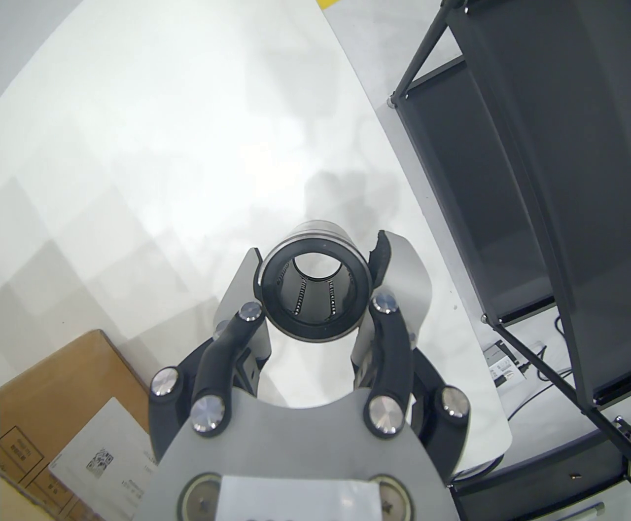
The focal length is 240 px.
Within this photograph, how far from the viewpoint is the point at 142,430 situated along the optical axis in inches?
8.66

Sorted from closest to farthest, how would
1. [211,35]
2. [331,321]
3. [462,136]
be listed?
[331,321]
[211,35]
[462,136]

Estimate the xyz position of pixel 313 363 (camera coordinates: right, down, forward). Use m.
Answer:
(0.001, 0.110, 0.225)

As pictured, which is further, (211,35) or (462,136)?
(462,136)

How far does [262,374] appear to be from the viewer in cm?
23.3

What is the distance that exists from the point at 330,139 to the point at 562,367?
122.7 centimetres

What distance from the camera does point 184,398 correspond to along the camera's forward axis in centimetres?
7.0

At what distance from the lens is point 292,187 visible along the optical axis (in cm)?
18.5

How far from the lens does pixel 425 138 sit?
0.68 meters

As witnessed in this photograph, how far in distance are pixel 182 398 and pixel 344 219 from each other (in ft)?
0.50

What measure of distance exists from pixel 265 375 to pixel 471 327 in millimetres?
199

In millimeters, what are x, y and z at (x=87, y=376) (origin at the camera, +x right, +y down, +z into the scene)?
(-210, 119, 202)

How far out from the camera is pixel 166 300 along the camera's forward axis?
220mm

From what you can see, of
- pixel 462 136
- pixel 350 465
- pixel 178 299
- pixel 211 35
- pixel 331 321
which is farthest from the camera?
pixel 462 136

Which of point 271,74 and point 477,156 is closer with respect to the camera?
point 271,74

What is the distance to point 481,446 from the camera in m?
0.24

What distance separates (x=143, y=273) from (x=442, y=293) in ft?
0.89

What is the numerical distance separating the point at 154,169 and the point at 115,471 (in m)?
0.26

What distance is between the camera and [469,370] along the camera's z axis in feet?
0.70

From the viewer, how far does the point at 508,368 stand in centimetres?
77.9

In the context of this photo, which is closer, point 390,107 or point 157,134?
point 157,134

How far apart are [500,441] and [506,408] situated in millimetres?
923

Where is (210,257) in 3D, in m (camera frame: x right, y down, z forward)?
(-0.090, 0.007, 0.205)
